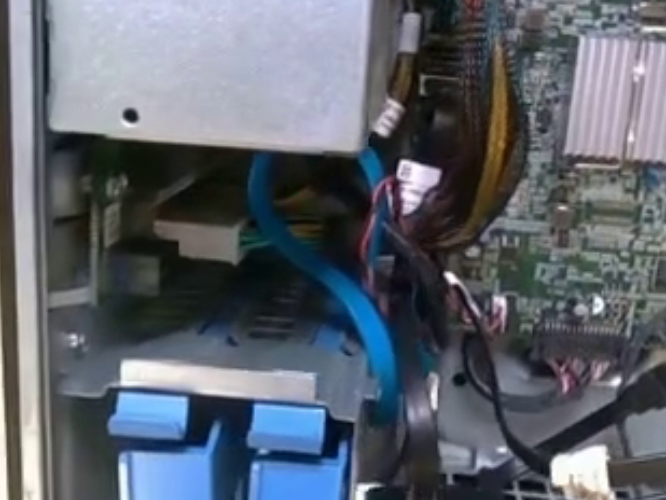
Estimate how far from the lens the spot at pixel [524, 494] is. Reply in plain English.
The range from the camera to the spot at pixel [524, 494] is 0.325 metres.
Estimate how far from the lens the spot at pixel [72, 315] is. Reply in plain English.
The range from the camera to the spot at pixel [72, 315] is 0.198 metres.
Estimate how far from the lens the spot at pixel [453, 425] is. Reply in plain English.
The range from the camera to the spot at pixel [453, 425] is 0.343 metres.
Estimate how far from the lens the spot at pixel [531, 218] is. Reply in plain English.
The range from the camera to the spot at pixel [531, 218] is 0.310 metres.
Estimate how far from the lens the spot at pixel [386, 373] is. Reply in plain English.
The range from the camera to the spot at pixel [386, 373] is 0.229 metres.
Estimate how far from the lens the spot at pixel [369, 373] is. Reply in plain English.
The range from the camera to the spot at pixel [369, 373] is 0.225 metres.
